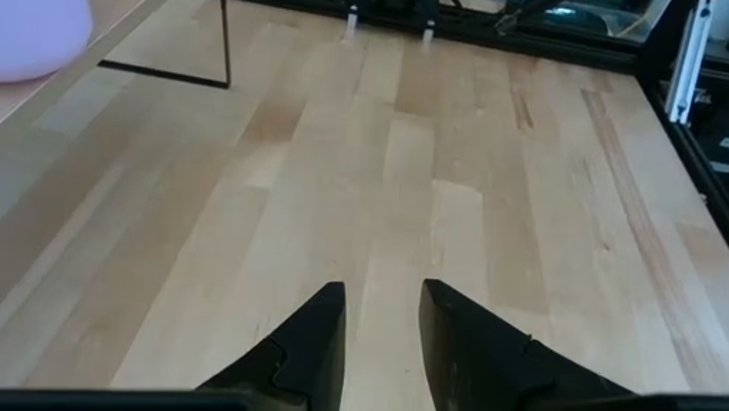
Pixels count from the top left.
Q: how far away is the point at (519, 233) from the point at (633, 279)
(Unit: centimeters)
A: ~9.9 cm
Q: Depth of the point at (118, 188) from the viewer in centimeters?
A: ~37.5 cm
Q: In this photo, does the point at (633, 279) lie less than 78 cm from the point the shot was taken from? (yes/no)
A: yes
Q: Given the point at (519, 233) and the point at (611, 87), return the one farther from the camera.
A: the point at (611, 87)
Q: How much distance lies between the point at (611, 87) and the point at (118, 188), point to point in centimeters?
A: ~62.0 cm
